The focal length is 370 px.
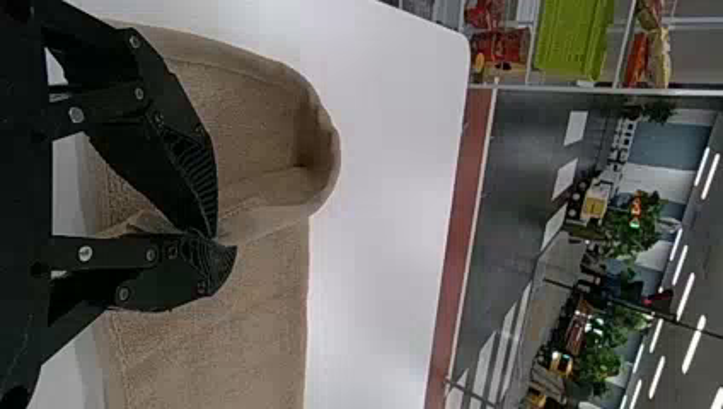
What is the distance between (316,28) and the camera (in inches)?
11.74

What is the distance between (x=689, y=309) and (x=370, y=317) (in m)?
10.20

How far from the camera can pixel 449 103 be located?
0.52m

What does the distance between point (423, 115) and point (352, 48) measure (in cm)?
16.1

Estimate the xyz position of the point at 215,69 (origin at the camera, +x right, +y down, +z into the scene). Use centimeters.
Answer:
(-9.6, -8.8, 24.1)

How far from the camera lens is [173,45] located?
8.43 inches

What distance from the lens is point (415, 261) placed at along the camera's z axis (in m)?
0.55

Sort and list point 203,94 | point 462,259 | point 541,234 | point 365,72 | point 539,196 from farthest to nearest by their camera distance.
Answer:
point 541,234 > point 539,196 > point 462,259 > point 365,72 > point 203,94

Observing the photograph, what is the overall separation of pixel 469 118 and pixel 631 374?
10.39 metres

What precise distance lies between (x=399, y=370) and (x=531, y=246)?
5.47 m

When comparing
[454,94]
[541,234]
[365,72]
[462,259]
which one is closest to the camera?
[365,72]

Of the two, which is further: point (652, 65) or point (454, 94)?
point (652, 65)

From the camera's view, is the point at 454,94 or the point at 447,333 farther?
the point at 447,333

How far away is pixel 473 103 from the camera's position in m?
2.61

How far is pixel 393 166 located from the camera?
43.7 centimetres

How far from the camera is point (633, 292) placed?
565.9cm

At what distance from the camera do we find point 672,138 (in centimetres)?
1030.8

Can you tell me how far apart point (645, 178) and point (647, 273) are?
8.888 ft

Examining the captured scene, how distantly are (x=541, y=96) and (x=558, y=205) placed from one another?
3284 millimetres

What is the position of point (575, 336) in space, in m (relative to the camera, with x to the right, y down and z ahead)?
(5.462, 3.424, 9.355)

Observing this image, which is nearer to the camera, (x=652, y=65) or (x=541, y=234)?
(x=652, y=65)

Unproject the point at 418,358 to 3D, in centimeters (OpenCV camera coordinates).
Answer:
(9.9, 27.3, 64.4)

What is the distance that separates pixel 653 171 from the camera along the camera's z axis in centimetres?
1030.3
